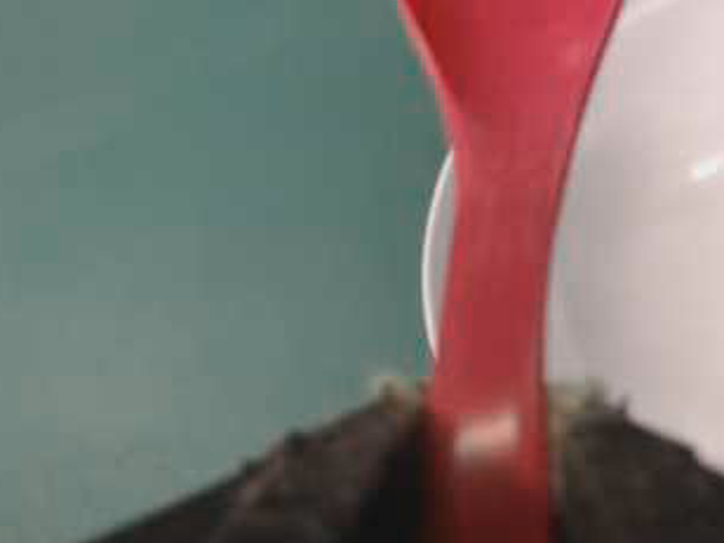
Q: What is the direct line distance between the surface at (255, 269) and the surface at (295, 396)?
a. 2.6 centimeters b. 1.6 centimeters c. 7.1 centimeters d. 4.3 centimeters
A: d.
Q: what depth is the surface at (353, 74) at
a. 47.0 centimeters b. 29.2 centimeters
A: a.
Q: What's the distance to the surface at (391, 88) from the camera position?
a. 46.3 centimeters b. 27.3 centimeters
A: a.
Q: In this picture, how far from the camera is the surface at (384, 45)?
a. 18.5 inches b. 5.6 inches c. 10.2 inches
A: a.
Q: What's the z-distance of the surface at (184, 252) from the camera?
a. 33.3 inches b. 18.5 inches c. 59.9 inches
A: b.
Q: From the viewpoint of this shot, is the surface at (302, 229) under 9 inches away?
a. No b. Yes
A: a.
